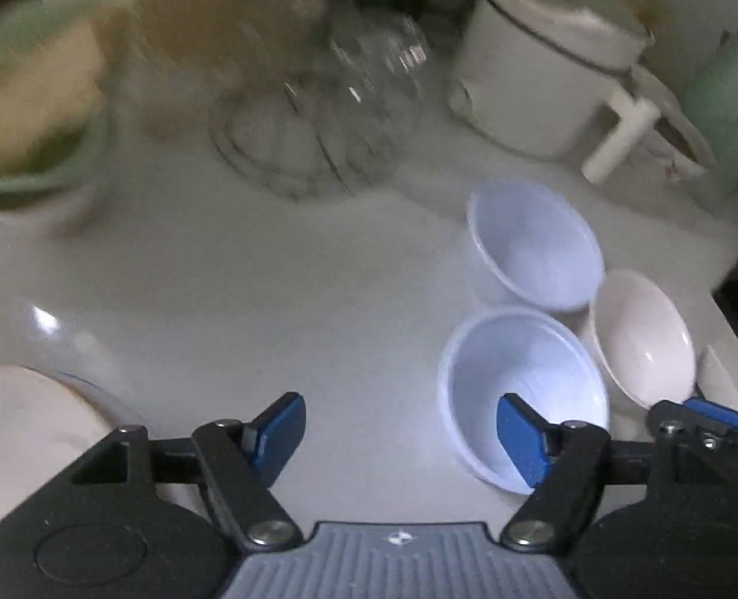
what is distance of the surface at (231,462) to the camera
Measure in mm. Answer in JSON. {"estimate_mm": 84}
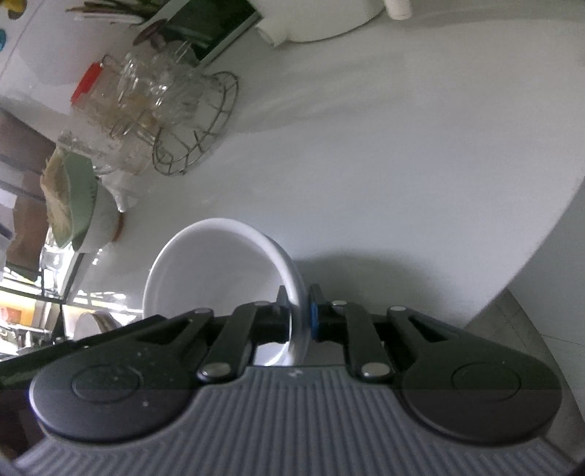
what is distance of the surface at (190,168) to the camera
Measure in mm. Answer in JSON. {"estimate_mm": 303}
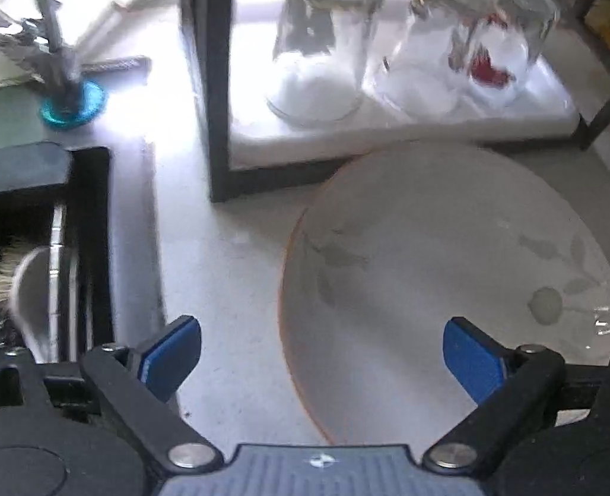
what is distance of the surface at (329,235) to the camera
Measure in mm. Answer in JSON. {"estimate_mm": 204}
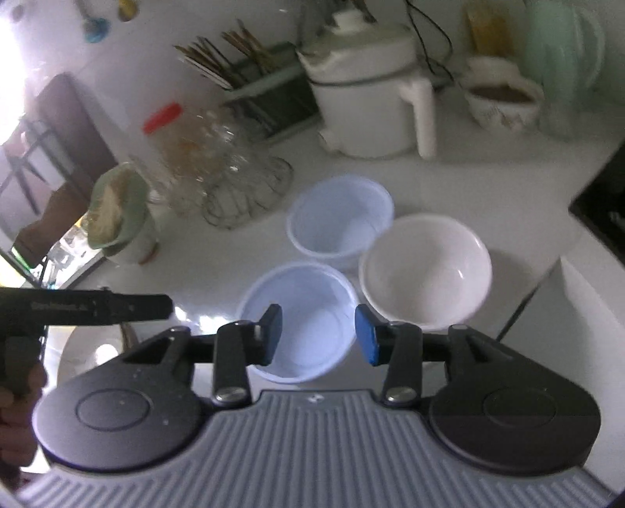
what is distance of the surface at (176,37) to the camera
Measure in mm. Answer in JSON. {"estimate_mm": 412}
